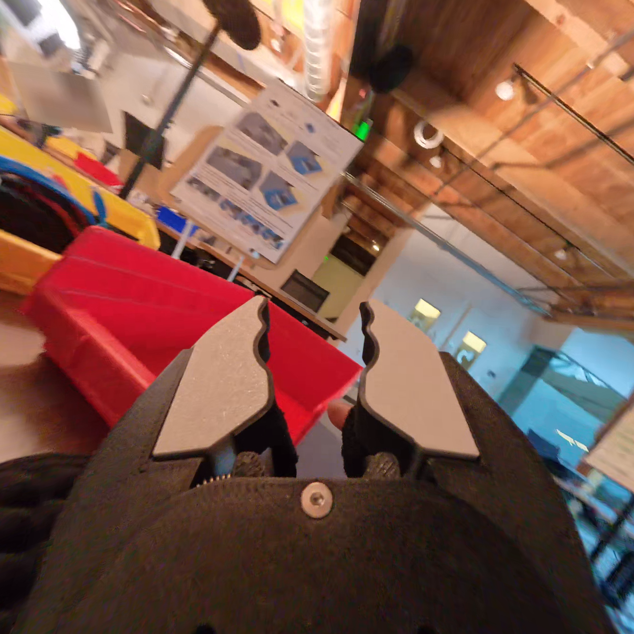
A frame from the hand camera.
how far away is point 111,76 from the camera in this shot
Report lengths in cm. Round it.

438

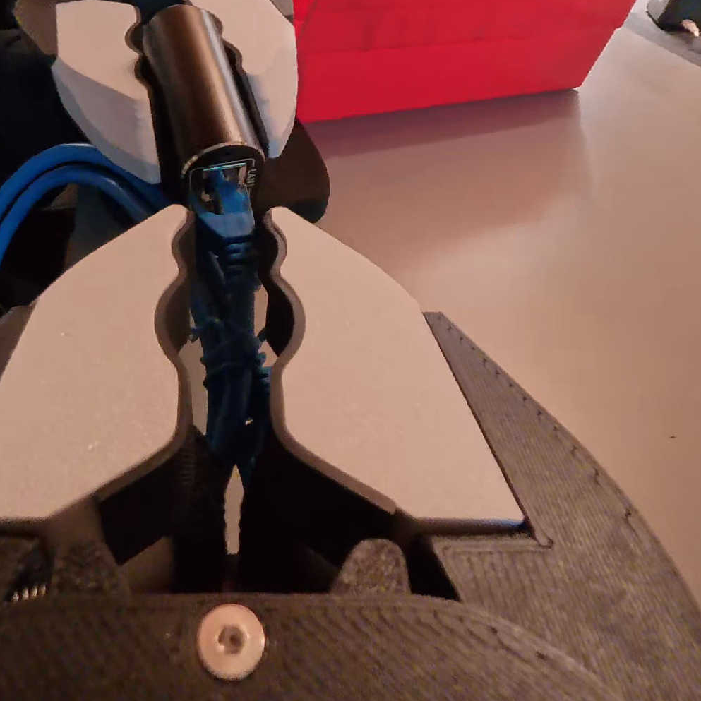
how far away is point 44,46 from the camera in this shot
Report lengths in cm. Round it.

14

